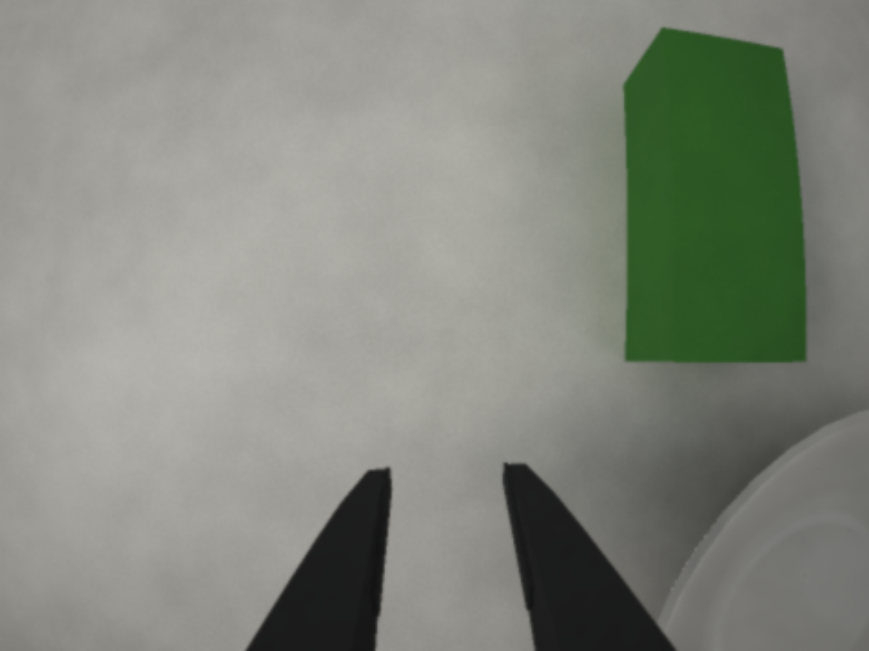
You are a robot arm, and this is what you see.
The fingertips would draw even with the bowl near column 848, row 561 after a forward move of 2 cm.
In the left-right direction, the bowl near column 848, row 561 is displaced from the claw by 13 cm to the right.
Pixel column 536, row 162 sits 10 cm from the gripper's fingertips.
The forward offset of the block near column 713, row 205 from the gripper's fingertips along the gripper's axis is 3 cm.
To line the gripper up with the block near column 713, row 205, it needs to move 7 cm to the right.
